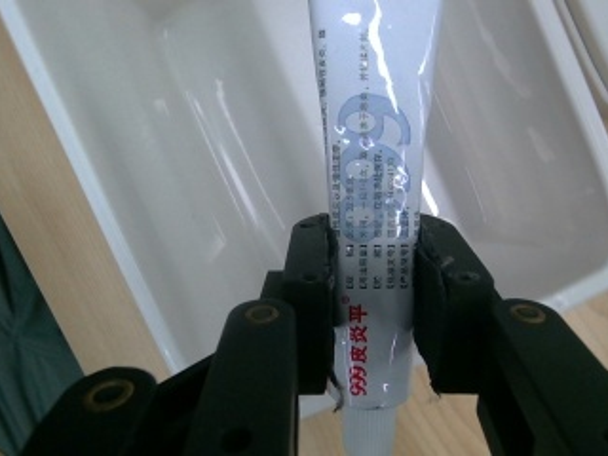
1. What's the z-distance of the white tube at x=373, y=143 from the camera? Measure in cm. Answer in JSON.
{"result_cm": 8.4}
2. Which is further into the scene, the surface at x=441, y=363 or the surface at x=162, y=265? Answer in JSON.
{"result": "surface at x=162, y=265"}
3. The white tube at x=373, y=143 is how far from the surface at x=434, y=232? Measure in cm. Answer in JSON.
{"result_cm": 2.7}
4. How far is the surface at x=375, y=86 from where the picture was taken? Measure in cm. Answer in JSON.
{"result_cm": 8.1}
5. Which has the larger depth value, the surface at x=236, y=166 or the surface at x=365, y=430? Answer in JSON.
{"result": "surface at x=236, y=166"}
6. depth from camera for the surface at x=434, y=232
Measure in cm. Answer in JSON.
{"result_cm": 9.5}
